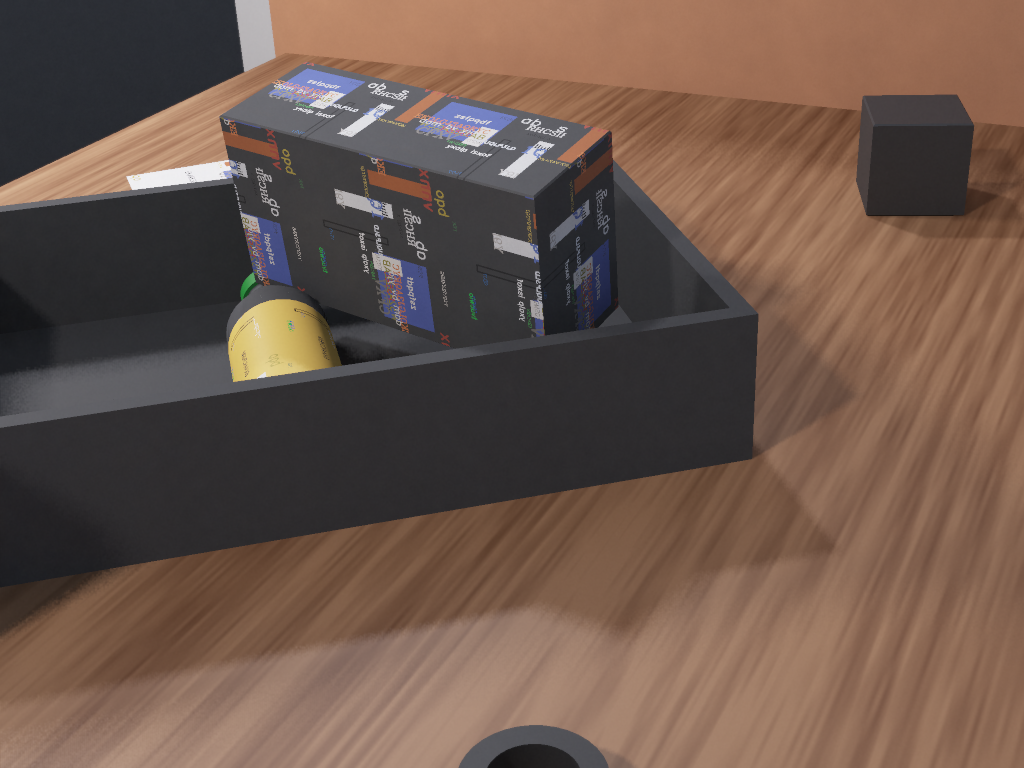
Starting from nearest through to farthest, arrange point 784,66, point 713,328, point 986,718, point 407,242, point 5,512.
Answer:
point 986,718 → point 5,512 → point 713,328 → point 407,242 → point 784,66

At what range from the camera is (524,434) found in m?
0.634

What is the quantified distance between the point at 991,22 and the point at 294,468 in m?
0.679

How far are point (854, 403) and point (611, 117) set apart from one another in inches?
18.59

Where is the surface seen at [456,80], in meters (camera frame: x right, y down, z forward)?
(-0.047, -0.258, 1.226)

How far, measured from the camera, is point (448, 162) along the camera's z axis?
0.648 meters

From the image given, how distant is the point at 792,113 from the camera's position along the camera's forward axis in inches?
43.76

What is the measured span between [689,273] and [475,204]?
115mm

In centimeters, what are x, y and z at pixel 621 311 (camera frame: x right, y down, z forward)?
(6.1, -4.1, 80.8)

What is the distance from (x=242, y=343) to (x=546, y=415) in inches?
6.32

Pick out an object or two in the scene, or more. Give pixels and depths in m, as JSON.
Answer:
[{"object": "block", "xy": [914, 155], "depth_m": 0.901}]

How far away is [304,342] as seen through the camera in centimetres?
67.6

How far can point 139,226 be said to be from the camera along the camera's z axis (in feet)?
2.648

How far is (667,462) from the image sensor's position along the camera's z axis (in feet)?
2.164

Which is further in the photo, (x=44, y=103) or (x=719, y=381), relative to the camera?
(x=44, y=103)

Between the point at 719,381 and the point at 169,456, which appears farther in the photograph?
the point at 719,381

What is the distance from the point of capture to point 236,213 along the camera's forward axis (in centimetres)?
81.7

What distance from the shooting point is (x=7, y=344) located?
80.4 cm
